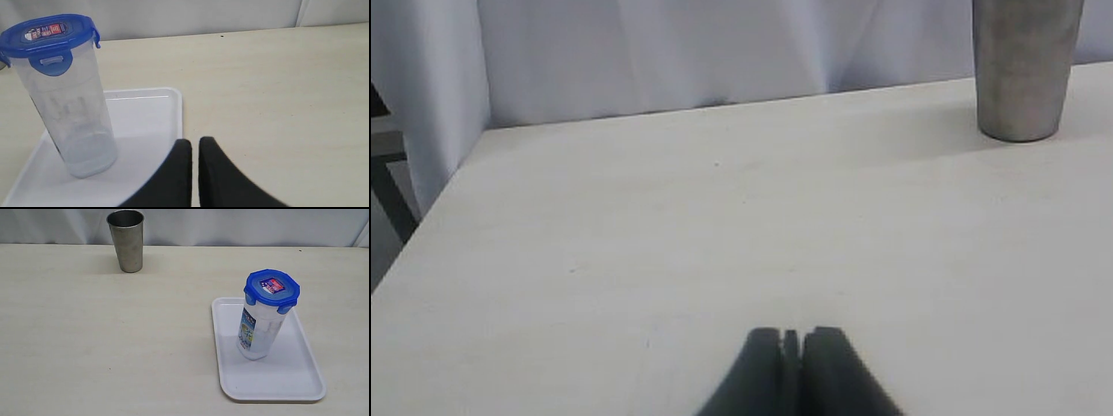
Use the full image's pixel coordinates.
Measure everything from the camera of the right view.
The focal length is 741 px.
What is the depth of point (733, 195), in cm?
54.4
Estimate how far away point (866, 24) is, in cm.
65.2
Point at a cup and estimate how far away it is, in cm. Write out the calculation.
Pixel: (1027, 29)
Opposite edges: (973, 35), (1079, 29)
Size in pixels = sqrt((1079 - 973)**2 + (35 - 29)**2) = 106 px
Physical size ~ 7.2 cm
Depth = focal length * physical size / size in pixels = 741 * 7.2 / 106 = 50.3 cm
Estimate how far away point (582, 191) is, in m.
0.571
